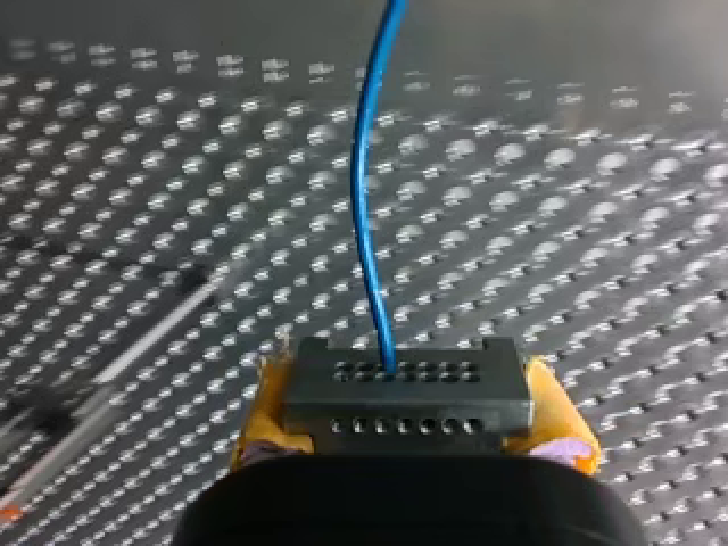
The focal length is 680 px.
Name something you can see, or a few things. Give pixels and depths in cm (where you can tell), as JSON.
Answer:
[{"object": "thin blue cable", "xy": [360, 228]}, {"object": "grey metal connector block", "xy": [406, 383], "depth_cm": 11.7}]

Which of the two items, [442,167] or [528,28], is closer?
[528,28]

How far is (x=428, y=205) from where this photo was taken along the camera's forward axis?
295 millimetres

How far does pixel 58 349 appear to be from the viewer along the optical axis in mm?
385

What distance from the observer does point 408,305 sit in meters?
0.32

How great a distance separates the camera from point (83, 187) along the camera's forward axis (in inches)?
13.33

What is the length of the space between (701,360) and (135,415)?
0.30 m

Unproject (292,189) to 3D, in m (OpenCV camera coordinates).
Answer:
(-0.032, -0.037, 0.310)

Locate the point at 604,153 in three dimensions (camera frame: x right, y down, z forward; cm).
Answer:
(9.4, -4.7, 26.8)

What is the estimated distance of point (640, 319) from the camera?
29.0 cm

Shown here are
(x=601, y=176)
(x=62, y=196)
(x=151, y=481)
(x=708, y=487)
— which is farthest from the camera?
(x=151, y=481)

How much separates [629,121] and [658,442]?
15.0 cm

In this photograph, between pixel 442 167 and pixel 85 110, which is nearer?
pixel 442 167

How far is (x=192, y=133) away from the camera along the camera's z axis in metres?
0.31

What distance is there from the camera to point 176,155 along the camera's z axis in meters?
0.32

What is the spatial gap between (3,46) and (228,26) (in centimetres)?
11.1

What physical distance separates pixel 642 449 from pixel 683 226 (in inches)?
4.36

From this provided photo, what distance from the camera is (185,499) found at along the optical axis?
16.06 inches
